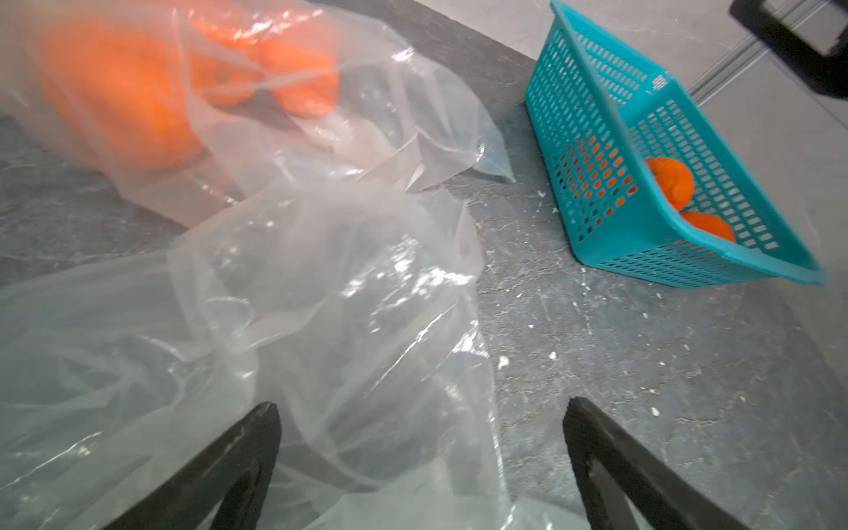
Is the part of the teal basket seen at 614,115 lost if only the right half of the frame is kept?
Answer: no
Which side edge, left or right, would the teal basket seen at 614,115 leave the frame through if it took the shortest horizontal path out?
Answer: right
